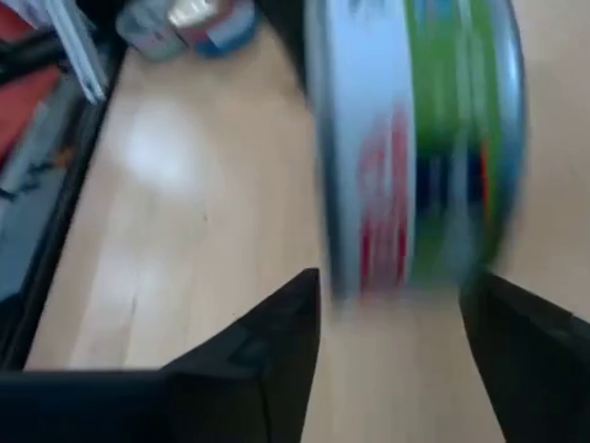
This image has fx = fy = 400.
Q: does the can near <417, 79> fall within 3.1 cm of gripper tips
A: no
